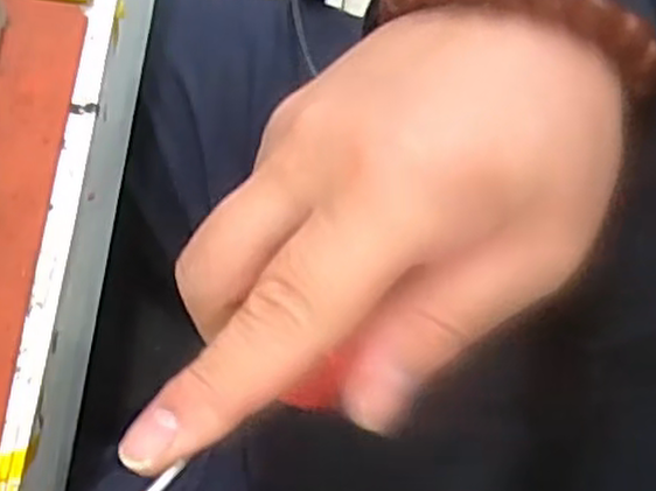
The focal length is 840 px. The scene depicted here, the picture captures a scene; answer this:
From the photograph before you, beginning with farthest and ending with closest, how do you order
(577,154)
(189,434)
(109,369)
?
1. (109,369)
2. (577,154)
3. (189,434)

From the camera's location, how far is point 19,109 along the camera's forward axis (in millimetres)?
331

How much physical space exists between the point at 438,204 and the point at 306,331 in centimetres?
4.2

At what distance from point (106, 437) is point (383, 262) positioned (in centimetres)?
44.4

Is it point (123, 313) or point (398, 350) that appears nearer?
point (398, 350)

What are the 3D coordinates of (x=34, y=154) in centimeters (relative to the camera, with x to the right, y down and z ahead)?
(-11.9, -3.7, 33.0)

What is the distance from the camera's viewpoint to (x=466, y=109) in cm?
21.0

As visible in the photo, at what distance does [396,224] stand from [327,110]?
4.1 cm

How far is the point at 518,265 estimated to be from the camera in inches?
8.59

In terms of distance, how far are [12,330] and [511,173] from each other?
0.652 feet

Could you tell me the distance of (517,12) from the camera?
0.763 ft

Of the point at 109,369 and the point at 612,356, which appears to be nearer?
the point at 612,356

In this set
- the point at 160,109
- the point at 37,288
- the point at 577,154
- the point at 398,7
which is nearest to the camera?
the point at 577,154

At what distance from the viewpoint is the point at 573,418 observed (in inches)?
9.25

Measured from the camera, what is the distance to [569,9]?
231 millimetres

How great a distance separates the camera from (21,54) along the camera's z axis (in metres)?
0.340

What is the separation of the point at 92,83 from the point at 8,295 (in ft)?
0.334

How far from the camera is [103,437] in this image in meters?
0.582

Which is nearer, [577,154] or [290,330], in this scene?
[290,330]

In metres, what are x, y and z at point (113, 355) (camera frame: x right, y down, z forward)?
(-0.167, 0.086, 0.639)

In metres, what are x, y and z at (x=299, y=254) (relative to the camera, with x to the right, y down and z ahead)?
(-0.007, 0.002, 0.198)

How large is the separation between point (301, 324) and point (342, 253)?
19mm

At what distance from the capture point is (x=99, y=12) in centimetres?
35.7
